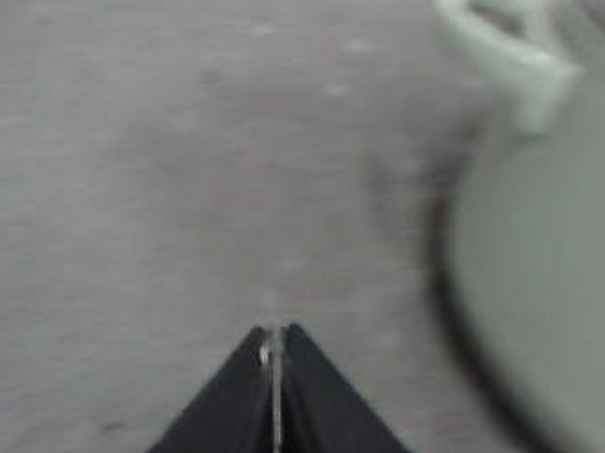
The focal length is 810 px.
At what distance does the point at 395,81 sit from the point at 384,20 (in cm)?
10.4

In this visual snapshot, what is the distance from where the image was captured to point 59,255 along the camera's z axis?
0.321m

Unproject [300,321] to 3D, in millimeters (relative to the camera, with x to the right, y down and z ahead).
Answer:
(-1, 37, 317)

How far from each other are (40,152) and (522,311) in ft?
0.749

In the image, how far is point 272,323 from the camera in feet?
1.029

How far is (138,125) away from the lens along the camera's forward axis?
411mm

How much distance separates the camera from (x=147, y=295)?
0.313 metres

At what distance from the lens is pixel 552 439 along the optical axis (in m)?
0.283

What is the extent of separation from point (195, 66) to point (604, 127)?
29.4 cm

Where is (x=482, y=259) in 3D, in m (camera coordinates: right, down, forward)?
(0.065, 0.012, 0.296)

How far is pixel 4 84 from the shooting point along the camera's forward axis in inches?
16.42

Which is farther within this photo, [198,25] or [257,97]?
[198,25]

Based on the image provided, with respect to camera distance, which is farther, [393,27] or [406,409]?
[393,27]

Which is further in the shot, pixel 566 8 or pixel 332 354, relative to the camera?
pixel 332 354

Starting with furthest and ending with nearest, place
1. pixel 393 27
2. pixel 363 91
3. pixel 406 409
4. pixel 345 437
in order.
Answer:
1. pixel 393 27
2. pixel 363 91
3. pixel 406 409
4. pixel 345 437

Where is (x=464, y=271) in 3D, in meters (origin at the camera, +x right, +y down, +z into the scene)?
(0.062, 0.017, 0.313)

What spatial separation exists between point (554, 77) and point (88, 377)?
18.0 cm

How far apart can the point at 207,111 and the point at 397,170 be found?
0.107 meters

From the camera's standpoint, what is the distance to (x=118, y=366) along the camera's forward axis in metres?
0.283

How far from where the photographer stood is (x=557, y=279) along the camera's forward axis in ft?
0.838

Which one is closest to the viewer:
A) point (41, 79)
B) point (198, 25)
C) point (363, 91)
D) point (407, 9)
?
point (41, 79)

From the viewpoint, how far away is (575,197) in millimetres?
245

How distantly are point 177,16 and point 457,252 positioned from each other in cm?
29.5
